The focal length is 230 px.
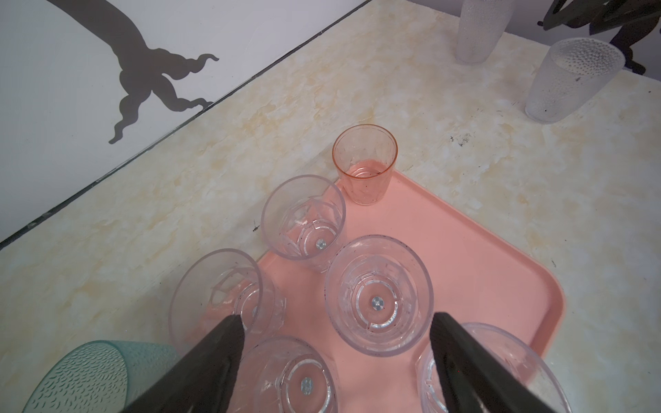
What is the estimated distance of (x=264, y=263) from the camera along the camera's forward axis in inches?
11.67

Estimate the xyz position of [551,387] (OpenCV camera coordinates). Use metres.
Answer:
(0.132, 0.109, 0.141)

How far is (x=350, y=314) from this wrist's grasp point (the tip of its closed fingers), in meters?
0.173

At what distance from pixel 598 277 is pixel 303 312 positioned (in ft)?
1.024

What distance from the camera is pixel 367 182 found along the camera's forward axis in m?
0.248

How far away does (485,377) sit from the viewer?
0.062 m

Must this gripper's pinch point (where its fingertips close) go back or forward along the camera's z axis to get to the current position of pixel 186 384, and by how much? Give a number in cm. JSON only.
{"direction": "back", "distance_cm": 3.1}

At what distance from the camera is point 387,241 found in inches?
7.93

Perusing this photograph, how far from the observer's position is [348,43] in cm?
50.9

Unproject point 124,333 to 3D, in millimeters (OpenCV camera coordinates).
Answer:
(-262, 160, 288)

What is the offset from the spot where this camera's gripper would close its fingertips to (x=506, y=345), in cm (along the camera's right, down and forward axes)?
(11.9, 4.6, 6.5)

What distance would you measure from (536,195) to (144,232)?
0.551 meters

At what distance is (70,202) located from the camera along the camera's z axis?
433 millimetres

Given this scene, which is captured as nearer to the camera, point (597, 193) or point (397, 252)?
point (397, 252)

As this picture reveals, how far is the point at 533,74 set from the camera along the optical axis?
38.0 centimetres

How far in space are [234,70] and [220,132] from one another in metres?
0.165

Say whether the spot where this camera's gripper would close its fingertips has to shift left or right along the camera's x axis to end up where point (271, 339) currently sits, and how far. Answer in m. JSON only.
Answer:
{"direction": "left", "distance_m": 0.048}

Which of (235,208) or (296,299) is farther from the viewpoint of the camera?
(235,208)

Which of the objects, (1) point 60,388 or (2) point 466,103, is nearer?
(1) point 60,388

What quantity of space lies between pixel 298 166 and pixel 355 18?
0.415m

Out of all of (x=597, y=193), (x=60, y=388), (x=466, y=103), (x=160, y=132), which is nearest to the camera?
(x=60, y=388)

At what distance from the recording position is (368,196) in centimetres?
28.4

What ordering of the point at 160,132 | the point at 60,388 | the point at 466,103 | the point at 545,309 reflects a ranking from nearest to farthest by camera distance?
the point at 60,388 → the point at 545,309 → the point at 466,103 → the point at 160,132

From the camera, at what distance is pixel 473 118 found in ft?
1.173

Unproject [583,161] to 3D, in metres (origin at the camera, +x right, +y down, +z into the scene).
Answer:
(0.321, -0.041, 0.297)

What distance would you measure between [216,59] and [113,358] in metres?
0.498

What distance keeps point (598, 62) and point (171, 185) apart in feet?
2.037
